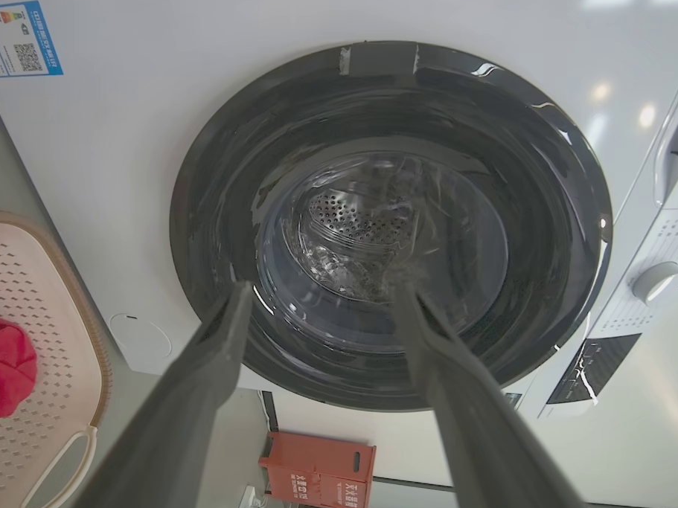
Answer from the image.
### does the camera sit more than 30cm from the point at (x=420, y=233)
yes

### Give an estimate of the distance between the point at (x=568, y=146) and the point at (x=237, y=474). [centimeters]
The distance is about 175.2cm.

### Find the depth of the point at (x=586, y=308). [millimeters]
The depth is 440mm.

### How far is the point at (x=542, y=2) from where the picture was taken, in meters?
0.317m or so.

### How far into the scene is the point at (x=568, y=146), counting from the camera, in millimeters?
Depth: 352mm.

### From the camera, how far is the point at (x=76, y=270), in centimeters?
Roughly 58.2cm.

